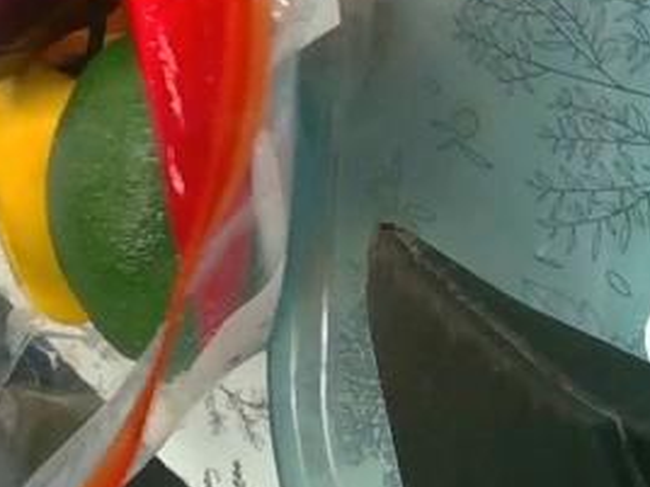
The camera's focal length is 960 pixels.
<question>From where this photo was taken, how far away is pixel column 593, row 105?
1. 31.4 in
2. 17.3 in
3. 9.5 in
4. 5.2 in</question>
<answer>3</answer>
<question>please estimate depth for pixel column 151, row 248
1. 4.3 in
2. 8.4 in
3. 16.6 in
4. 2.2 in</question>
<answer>2</answer>
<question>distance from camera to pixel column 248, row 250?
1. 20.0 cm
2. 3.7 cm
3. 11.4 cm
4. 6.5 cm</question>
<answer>1</answer>
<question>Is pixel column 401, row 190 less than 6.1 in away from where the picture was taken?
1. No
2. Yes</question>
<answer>1</answer>
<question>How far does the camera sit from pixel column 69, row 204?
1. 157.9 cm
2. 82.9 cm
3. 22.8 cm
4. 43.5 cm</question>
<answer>3</answer>
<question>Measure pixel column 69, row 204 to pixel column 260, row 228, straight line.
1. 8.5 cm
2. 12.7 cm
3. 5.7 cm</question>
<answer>3</answer>
